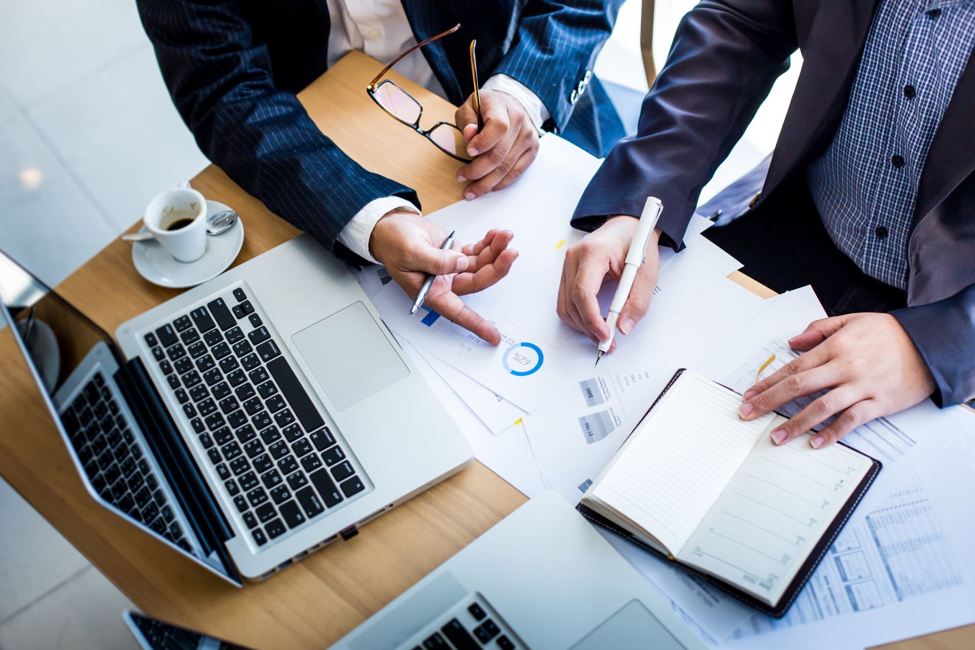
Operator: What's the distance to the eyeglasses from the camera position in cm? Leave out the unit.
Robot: 87.0
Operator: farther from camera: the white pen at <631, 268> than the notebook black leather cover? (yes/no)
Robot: Yes
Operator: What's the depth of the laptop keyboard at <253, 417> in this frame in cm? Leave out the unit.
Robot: 68.9
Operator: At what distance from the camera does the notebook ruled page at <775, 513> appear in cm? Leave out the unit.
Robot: 62.6
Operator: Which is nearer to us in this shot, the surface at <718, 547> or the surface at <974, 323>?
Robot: surface at <718, 547>
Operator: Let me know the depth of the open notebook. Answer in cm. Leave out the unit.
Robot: 64.0
